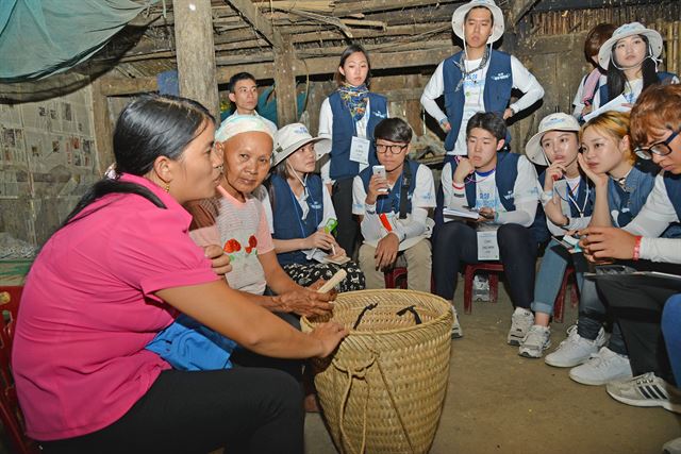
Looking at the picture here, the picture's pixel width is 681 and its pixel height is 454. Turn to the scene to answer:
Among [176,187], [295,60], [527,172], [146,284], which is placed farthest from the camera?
[295,60]

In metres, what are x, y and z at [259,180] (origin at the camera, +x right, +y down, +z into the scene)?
(-0.42, -0.24, 2.48)

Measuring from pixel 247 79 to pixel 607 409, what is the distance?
4.08 m

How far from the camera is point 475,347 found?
3.42 meters

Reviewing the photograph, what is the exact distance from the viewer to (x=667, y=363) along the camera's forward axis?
2451 millimetres

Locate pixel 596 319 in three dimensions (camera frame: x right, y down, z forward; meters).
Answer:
(1.61, 0.58, 3.04)

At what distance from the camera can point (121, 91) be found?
7008mm

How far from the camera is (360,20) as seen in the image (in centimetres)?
556

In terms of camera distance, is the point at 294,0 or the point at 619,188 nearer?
the point at 619,188

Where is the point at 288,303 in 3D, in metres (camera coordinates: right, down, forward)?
(-0.21, 0.32, 2.00)

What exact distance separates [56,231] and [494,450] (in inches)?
79.9

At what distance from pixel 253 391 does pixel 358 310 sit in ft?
3.17

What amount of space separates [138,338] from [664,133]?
2374mm

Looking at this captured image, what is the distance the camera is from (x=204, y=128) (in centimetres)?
157

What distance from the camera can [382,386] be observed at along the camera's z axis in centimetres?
182

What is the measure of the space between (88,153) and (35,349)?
6.50 meters

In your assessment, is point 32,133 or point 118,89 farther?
point 118,89

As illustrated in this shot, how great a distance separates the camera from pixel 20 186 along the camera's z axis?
5.66 meters

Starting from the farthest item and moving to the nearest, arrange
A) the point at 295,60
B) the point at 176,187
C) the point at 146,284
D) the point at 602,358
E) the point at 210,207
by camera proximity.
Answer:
the point at 295,60 → the point at 602,358 → the point at 210,207 → the point at 176,187 → the point at 146,284

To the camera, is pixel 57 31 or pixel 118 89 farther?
pixel 118 89

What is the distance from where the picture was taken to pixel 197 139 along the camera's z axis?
5.07 ft

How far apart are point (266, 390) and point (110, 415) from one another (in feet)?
1.44

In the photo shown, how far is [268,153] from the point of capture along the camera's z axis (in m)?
2.48
